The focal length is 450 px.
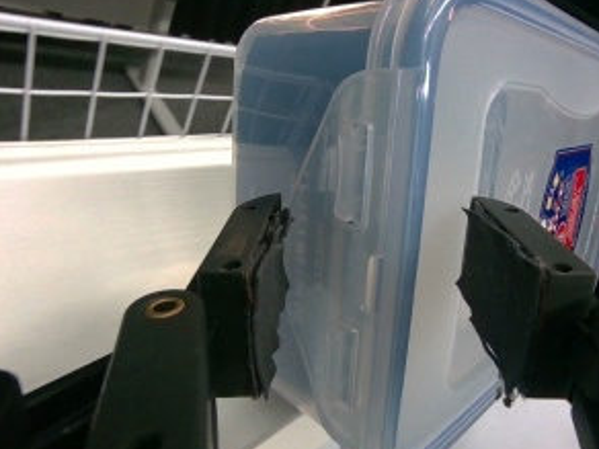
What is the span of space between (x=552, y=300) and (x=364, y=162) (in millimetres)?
45

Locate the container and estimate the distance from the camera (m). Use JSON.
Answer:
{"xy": [472, 177], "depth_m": 0.115}

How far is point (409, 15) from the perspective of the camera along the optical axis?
84mm

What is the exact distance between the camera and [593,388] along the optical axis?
2.59 inches

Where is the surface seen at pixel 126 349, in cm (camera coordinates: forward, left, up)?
(6.1, 2.3, -1.7)

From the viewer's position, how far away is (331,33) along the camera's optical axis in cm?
10.5

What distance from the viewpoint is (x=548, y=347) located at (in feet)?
0.238

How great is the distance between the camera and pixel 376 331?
0.332 ft

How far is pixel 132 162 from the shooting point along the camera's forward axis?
0.214m

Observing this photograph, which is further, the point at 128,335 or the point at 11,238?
the point at 11,238

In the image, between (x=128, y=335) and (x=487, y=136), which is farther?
(x=487, y=136)

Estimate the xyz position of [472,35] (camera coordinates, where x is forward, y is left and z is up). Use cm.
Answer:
(9.6, -3.9, 4.3)

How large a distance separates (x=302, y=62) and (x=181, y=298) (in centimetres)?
7.4

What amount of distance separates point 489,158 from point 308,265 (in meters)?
0.060

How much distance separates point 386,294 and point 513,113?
0.255ft

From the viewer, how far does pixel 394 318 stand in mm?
97

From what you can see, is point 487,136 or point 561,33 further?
point 561,33

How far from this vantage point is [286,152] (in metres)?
0.133
